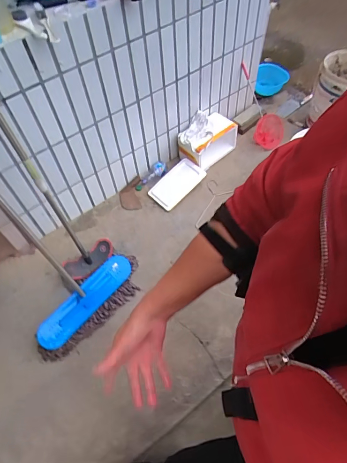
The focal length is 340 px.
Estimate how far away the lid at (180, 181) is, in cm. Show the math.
Edge pixels: (157, 203), (196, 165)
True span ~ 27.4 cm
Apparent span = sqrt((196 - 157)**2 + (203 - 165)**2) = 54 px
Depth = focal length * true span / apparent span = 340 * 27.4 / 54 = 172.5 cm
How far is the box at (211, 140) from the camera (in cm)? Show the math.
Edge pixels: (217, 112), (180, 158)
True span ~ 29.5 cm
Apparent span = sqrt((217 - 180)**2 + (158 - 112)**2) = 59 px
Depth = focal length * true span / apparent span = 340 * 29.5 / 59 = 170.0 cm
